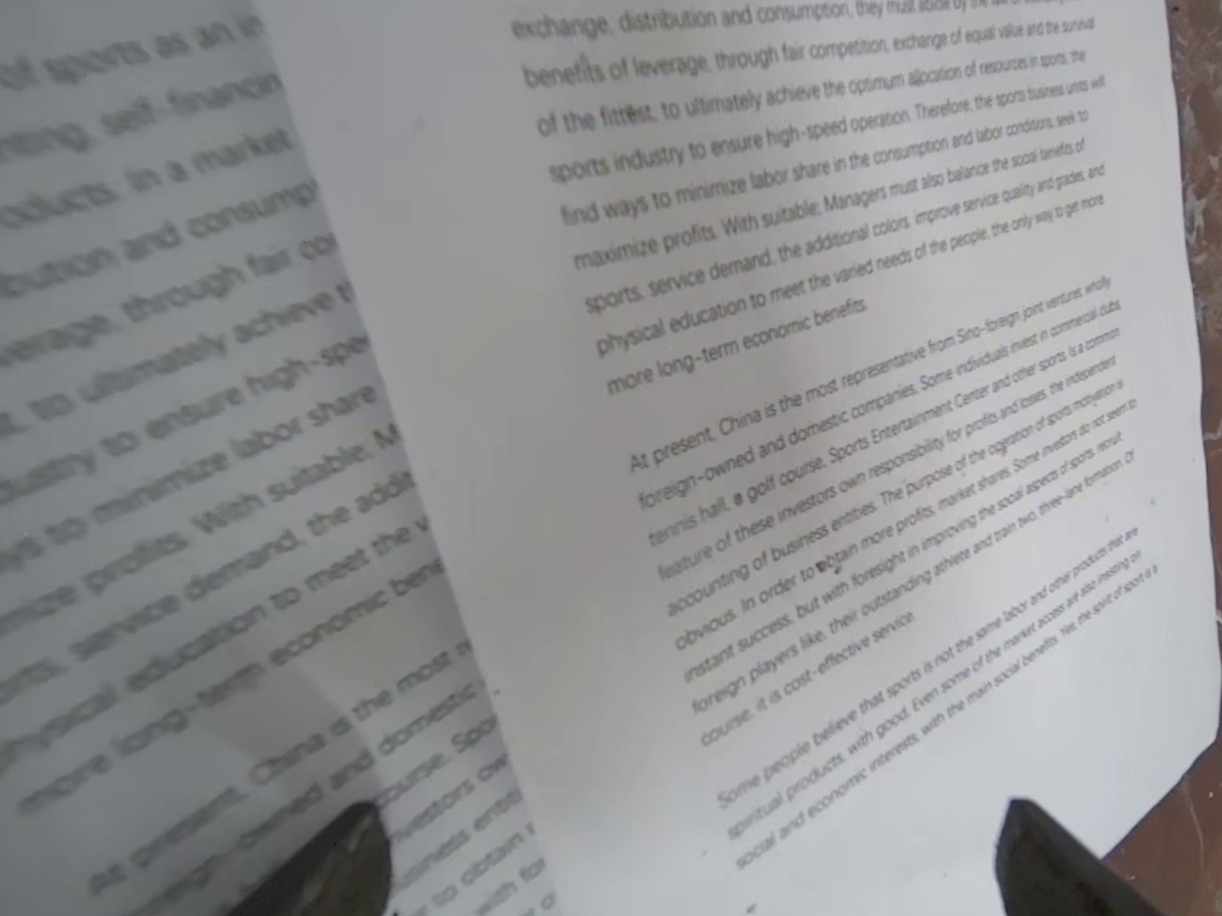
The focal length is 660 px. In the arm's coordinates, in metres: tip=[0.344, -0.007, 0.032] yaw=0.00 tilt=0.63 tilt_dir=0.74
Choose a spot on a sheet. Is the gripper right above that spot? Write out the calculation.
Sheet: pixel (748, 162)
Going straight down, the gripper lands at: (615, 765)
Offset right in the image ≈ 0.026 m
Offset up in the image ≈ 0.101 m
Image right, in the arm's axes = (cos(yaw), sin(yaw)) = (cos(0.00), sin(0.00)) = (1.000, 0.000)
Image up, in the arm's axes = (-sin(yaw), cos(yaw)) = (0.000, 1.000)
Move = offset right × image right + offset up × image up = 0.026 × (1.000, 0.000) + 0.101 × (0.000, 1.000) = (0.026, 0.101) m
New position = tip + move = (0.344, -0.007) + (0.026, 0.101) = (0.370, 0.094) m
Distance to move = √(0.026² + 0.101²) = 0.104 m
Lined up (within 0.02 m)? 0.104 ≥ 0.02, so no
